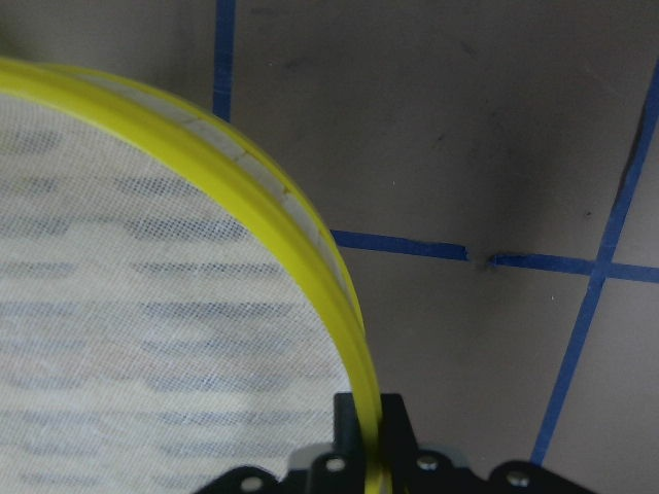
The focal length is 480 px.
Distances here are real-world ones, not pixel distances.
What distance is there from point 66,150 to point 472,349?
0.859 feet

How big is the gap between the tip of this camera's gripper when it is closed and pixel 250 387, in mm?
42

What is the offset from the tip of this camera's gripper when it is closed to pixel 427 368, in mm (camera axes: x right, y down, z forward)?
(51, 24, 159)

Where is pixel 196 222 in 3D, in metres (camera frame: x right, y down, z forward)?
(-0.043, -0.007, 0.147)

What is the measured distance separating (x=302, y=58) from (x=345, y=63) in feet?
0.077

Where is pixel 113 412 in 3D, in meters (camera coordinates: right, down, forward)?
(-0.078, 0.059, 0.167)

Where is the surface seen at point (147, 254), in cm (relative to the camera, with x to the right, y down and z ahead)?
(-5.9, 0.3, 15.1)

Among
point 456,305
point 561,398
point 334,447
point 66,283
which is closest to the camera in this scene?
point 334,447

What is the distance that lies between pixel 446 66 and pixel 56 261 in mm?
209

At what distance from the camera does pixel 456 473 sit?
0.358 feet

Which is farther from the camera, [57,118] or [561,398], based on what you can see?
[561,398]

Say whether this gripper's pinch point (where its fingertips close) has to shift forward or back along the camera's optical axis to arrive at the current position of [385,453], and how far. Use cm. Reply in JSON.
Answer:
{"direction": "back", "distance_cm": 2.8}

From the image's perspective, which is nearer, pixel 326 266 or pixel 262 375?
pixel 326 266

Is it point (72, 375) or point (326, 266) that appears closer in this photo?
point (326, 266)

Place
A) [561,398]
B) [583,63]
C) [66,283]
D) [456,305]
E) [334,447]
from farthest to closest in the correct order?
[561,398]
[456,305]
[583,63]
[66,283]
[334,447]

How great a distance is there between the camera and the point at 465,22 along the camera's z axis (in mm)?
250

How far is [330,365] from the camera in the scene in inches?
6.26

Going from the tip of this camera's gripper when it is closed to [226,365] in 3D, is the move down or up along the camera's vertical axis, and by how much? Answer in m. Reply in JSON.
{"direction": "up", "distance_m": 0.018}

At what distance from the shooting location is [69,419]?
0.552 ft

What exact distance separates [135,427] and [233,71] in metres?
0.184

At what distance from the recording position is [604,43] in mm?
252

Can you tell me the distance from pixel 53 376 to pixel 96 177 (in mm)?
73

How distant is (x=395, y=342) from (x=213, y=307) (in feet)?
0.594

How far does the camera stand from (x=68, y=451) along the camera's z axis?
172 mm

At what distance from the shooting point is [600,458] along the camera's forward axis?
342mm

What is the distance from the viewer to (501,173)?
276 mm

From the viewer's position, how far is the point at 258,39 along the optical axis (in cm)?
25.4
